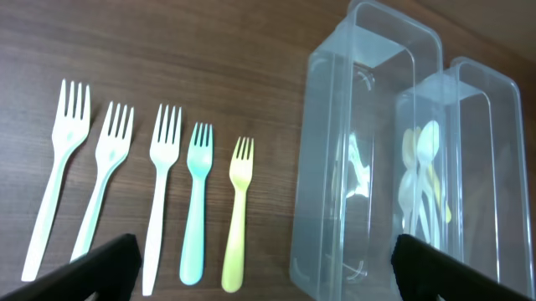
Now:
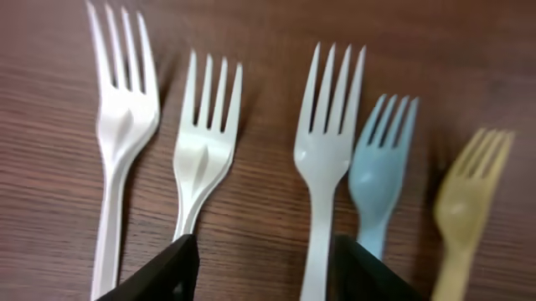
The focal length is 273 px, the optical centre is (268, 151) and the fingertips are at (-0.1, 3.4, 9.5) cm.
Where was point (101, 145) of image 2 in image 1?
[54, 145]
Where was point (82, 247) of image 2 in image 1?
[30, 206]
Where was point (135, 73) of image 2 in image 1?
[78, 110]
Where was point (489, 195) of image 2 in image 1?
[251, 166]
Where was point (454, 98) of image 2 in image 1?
[232, 126]
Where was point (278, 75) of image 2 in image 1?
[150, 114]
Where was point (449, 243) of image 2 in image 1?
[235, 188]
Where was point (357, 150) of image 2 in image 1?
[189, 147]
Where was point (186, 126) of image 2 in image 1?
[103, 136]
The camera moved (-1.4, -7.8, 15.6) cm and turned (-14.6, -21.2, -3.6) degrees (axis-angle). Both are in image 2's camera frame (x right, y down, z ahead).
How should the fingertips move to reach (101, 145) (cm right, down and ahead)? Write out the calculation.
Same point in image 1: (54, 145)
Lens distortion: small
Without the rotation = (54, 145) rotated by (14.6, 21.2, 3.6) degrees = (183, 72)
Disparity in x = 183 - 101 = 82 px
Pixels from centre = 183 - 268 = -85 px
Depth = (focal length * move right - pixels from centre * move ahead) / disparity = (273 * (-1.4) - (-85) * 15.6) / 82 = (-382.2 - (-1326)) / 82 = 943.8 / 82 = 11.5 cm
Right of the camera = (x - centre x) * depth / focal length = (101 - 268) * 11.5 / 273 = -7.0 cm
Down from the camera = (y - centre y) * depth / focal length = (145 - 151) * 11.5 / 273 = -0.3 cm
Offset = (right, down, depth) - fingertips = (-7.0, -0.3, 11.5) - (-0.1, 3.4, 9.5) = (-6.9, -3.7, 2.0) cm
Is that point where the fingertips would close? no
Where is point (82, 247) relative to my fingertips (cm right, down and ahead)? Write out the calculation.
Same point in image 1: (30, 206)
Lens distortion: small
Without the rotation = (30, 206) rotated by (14.6, 21.2, 3.6) degrees = (171, 122)
Disparity in y = 122 - 247 = -125 px
Pixels from centre = 122 - 151 = -29 px
Depth = (focal length * move down - pixels from centre * move ahead) / disparity = (273 * (-7.8) - (-29) * 15.6) / (-125) = (-2129.4 - (-452.4)) / (-125) = -1677 / (-125) = 13.4 cm
Right of the camera ~ -9.3 cm
Down from the camera ~ 4.8 cm
Offset = (right, down, depth) - fingertips = (-9.3, 4.8, 13.4) - (-0.1, 3.4, 9.5) = (-9.2, 1.4, 3.9) cm
Is that point where the fingertips would close? no
